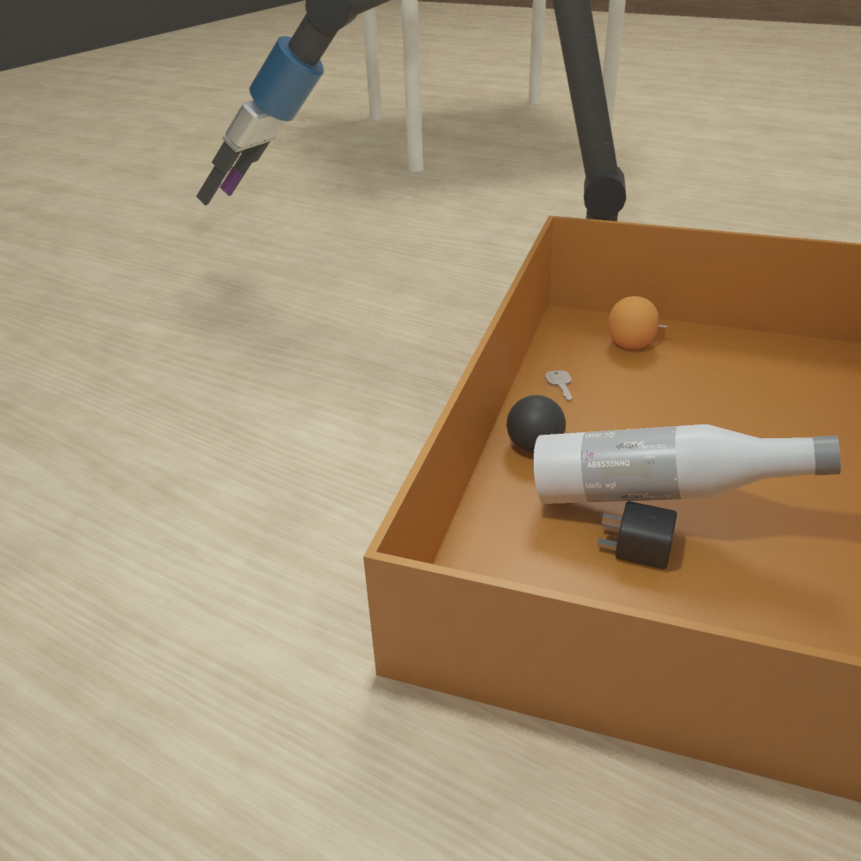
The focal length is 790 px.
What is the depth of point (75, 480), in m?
0.757
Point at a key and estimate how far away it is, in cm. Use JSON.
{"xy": [560, 381], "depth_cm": 86.3}
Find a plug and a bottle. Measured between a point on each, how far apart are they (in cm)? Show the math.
Plug: pixel (641, 534), depth: about 62.3 cm
Bottle: pixel (670, 463), depth: about 61.9 cm
Offset in the image plane: about 6.0 cm
Depth offset = 62.3 - 61.9 = 0.4 cm
Straight-line distance = sqrt(offset in the image plane^2 + depth offset^2) = sqrt(6.0^2 + 0.4^2) = 6.0 cm
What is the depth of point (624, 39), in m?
2.442
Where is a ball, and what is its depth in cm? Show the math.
Location: (534, 421)
Opposite edges: (509, 437), (558, 405)
Size in the image = sqrt((558 - 509)^2 + (437 - 405)^2) = 59 px
Actual size: about 5.5 cm
Depth = focal length * actual size / size in the image = 790 * 5.5 / 59 = 73.6 cm
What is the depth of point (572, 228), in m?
0.948
